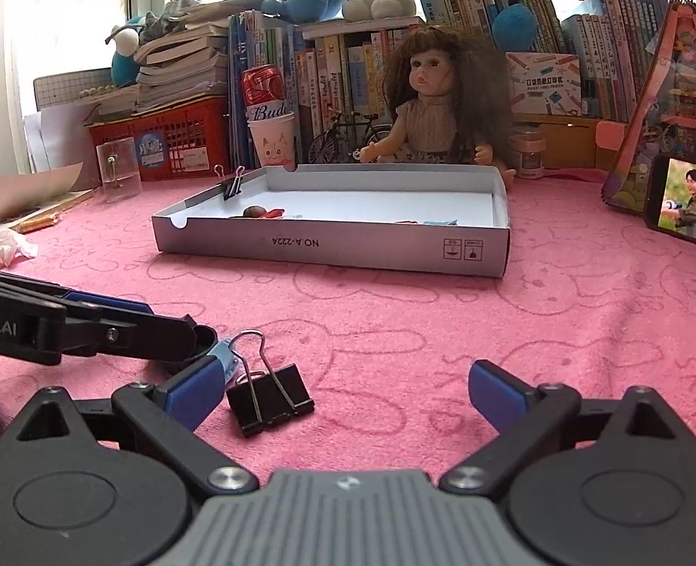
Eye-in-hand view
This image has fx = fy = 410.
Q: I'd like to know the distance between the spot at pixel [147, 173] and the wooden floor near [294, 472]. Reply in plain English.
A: I don't see any wooden floor in this image.
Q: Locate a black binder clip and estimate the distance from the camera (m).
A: [270, 397], 0.166 metres
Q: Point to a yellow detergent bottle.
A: I can't answer that: there isn't a yellow detergent bottle in the photo.
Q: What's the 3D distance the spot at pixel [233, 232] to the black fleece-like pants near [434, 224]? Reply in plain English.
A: This photo doesn't show any black fleece-like pants.
